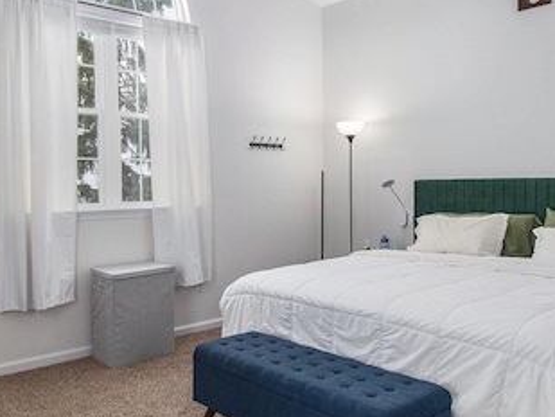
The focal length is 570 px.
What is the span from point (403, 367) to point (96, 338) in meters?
2.40

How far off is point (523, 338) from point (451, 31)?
3.08 m

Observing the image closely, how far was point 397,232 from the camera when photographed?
493 centimetres

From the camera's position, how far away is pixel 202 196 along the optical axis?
448 centimetres

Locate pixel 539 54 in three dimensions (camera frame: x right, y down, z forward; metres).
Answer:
(1.84, -1.08, 3.99)

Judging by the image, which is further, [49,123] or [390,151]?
[390,151]

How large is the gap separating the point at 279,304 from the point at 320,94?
3.02 metres

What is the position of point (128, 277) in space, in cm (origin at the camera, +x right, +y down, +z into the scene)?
(-100, 46, 382)

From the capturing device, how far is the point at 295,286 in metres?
2.93

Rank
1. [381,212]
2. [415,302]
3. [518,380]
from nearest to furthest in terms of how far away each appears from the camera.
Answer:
[518,380] < [415,302] < [381,212]

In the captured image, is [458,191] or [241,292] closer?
[241,292]

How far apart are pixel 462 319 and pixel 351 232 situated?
3.07m

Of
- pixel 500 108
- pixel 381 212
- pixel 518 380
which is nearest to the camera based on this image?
pixel 518 380

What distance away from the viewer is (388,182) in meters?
4.93

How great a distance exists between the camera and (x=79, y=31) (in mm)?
3984

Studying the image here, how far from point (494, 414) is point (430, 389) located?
0.24 m

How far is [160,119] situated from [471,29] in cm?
247

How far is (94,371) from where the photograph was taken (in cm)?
371

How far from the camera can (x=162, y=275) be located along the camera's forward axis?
4.03 meters

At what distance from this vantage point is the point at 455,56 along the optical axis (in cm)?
447

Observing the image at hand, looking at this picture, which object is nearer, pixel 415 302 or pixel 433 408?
pixel 433 408

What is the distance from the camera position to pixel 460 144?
4474 millimetres

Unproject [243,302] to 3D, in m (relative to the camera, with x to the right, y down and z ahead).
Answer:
(-0.19, 0.52, 3.16)
